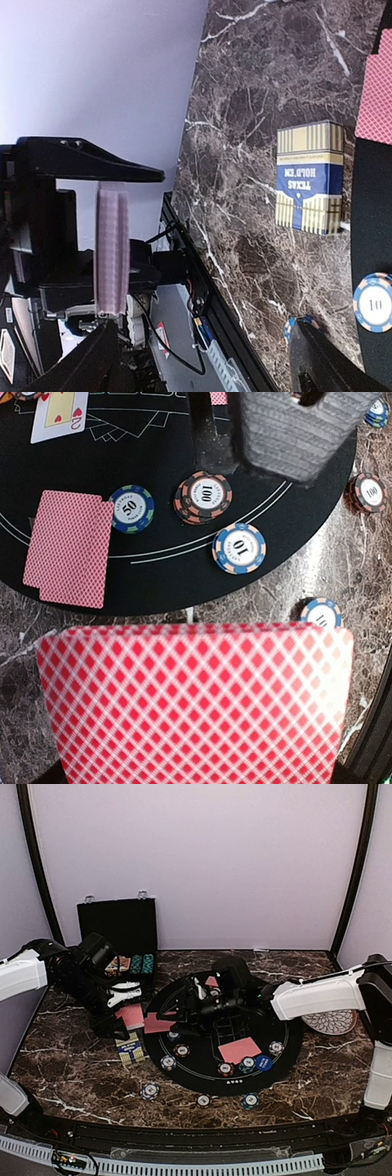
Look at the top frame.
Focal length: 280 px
point x=41, y=150 depth (from camera): 0.14 m.
the deck at x=112, y=249 depth (from camera): 0.12 m.
point x=316, y=88 depth (from camera): 0.23 m.
point x=317, y=194 depth (from camera): 0.21 m.
point x=209, y=174 depth (from camera): 0.44 m.
point x=282, y=101 depth (from camera): 0.27 m.
dist point x=41, y=150 to the deck at x=112, y=249: 0.07 m.
